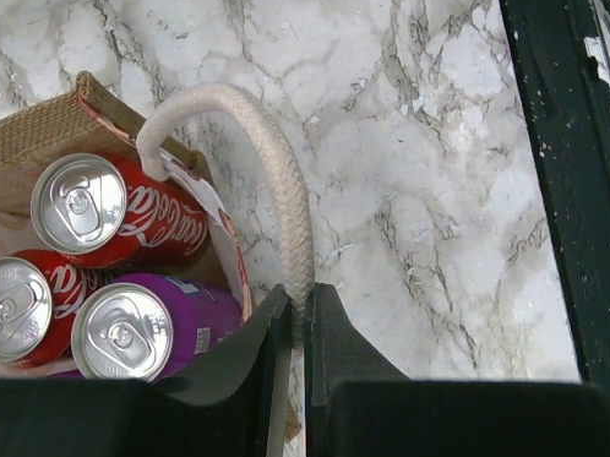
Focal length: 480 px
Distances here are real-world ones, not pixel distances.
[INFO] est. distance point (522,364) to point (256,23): 32.1 cm
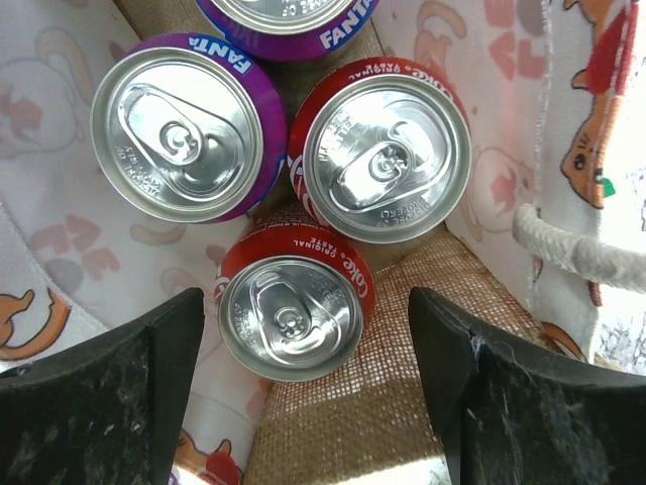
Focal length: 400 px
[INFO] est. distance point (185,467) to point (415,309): 9.2 cm
